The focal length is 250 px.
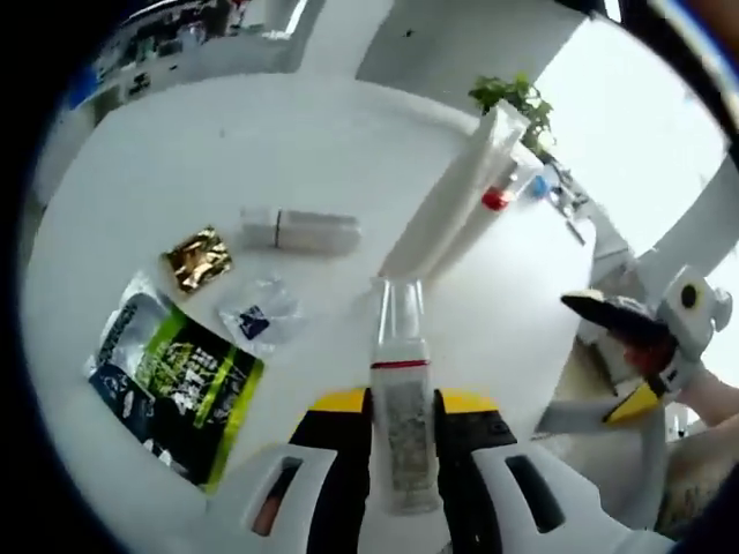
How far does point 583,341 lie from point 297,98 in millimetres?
2442

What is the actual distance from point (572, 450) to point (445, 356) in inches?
10.24

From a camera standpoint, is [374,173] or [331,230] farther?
[374,173]

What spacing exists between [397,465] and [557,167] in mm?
1407

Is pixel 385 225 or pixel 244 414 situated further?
pixel 385 225

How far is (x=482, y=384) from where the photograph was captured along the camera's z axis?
0.729ft

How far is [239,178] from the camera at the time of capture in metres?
0.238

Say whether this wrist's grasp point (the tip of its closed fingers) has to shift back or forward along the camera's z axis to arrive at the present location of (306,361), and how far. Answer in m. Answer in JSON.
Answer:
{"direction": "forward", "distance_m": 0.047}

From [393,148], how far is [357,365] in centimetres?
41.6

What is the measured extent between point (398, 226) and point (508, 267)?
0.633 feet

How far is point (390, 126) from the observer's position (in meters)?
0.510

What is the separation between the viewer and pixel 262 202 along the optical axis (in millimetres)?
233

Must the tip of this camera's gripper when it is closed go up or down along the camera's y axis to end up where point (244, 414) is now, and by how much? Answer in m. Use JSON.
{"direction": "down", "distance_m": 0.040}

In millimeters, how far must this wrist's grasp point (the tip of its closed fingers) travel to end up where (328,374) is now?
69

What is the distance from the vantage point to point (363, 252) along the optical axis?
252 millimetres

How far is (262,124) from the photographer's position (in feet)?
1.062

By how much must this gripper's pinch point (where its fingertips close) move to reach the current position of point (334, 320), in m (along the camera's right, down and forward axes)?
(-0.047, -0.020, 0.075)

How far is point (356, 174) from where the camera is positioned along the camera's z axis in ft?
1.073

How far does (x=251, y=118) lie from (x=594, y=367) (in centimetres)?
276.8

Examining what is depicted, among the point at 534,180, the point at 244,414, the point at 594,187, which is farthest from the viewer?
the point at 594,187

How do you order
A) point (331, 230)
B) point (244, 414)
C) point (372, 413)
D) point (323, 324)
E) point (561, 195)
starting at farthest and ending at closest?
point (561, 195) → point (331, 230) → point (323, 324) → point (244, 414) → point (372, 413)

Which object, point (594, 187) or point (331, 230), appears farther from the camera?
point (594, 187)

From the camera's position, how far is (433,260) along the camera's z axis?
17.3cm

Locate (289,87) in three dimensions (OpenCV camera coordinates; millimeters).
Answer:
(-300, -565, 483)

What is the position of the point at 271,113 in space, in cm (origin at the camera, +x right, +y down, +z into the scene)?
(-24.4, -34.1, 35.6)

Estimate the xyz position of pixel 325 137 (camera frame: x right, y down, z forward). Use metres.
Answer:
(-0.120, -0.255, 0.361)

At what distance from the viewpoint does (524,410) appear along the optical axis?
0.224 m
